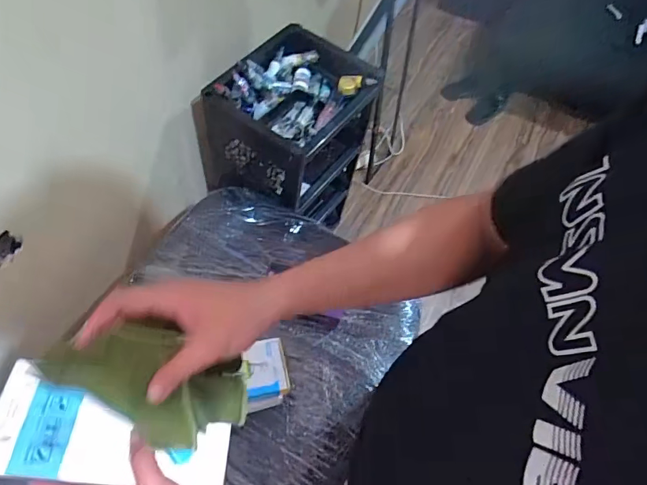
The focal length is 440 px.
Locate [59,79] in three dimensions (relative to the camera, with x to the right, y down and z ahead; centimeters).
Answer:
(-86.4, -53.3, 137.9)

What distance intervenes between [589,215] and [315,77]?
0.97 meters

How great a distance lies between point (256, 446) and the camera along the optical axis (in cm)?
77.4

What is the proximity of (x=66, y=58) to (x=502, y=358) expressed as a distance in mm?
1486

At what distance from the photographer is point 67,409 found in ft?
1.23

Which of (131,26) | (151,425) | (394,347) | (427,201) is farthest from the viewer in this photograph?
(427,201)

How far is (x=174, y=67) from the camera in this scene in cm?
139.8

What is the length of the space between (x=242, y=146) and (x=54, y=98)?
0.86m

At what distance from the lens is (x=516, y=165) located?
6.592 ft

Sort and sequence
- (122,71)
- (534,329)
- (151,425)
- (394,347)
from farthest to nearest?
(122,71), (394,347), (534,329), (151,425)

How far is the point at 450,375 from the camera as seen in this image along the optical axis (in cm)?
42.6

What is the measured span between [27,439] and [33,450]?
0.035 feet

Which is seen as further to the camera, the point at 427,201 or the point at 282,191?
the point at 427,201

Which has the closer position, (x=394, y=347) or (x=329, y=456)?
(x=329, y=456)

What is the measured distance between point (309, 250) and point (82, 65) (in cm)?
99.3

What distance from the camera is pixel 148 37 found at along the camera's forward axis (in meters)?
1.28

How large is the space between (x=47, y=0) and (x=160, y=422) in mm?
1286

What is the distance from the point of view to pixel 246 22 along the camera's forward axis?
1.30m

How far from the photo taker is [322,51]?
3.761 ft

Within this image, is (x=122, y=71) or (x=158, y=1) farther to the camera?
(x=122, y=71)

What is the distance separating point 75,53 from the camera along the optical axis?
1.31 metres

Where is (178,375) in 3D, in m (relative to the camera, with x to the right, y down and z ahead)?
(-0.117, 0.107, 0.345)

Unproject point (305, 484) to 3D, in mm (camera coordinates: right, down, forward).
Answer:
(-31, 417, 754)
